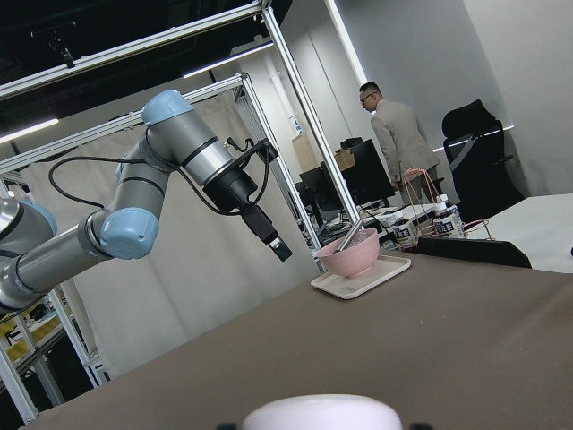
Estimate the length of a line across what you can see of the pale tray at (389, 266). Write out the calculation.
Real span ≈ 25.4 cm
Edges: (323, 290), (410, 263)
Span in pixels = √((410 − 323)² + (290 − 263)²) = 91 px
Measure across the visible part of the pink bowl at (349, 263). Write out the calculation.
Real span ≈ 16.8 cm
Edges: (324, 265), (378, 247)
Span in pixels = √((378 − 324)² + (265 − 247)²) = 57 px
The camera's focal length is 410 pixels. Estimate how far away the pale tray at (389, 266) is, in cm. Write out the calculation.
Distance from the camera = focal length × real span / span in pixels = 410 × 25.4 / 91 = 114.4 cm
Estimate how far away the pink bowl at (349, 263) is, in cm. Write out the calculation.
Distance from the camera = focal length × real span / span in pixels = 410 × 16.8 / 57 = 120.8 cm
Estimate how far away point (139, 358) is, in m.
1.792
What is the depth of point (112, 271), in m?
1.823
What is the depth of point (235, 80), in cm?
201.1
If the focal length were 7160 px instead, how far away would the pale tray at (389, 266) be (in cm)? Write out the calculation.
Distance from the camera = focal length × real span / span in pixels = 7160 × 25.4 / 91 = 1998.5 cm
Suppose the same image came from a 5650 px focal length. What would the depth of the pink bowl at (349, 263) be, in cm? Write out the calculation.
Distance from the camera = focal length × real span / span in pixels = 5650 × 16.8 / 57 = 1665.3 cm
